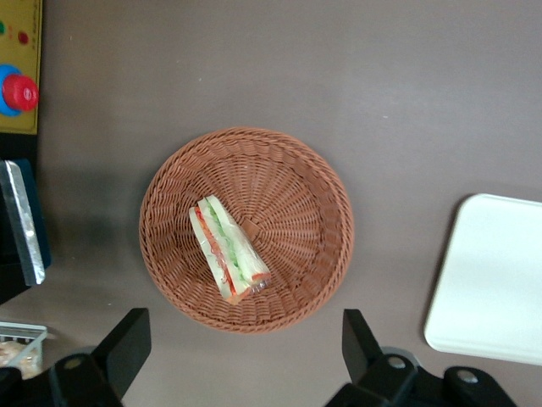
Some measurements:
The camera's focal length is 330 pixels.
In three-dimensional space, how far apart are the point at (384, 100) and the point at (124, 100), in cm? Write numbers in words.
thirty-seven centimetres

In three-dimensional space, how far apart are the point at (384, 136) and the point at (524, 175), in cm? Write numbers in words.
twenty-two centimetres

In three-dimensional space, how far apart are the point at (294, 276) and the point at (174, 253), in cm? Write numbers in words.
eighteen centimetres

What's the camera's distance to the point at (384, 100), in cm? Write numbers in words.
forty-six centimetres

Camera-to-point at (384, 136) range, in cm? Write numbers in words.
forty-seven centimetres

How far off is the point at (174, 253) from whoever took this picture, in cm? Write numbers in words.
forty-nine centimetres

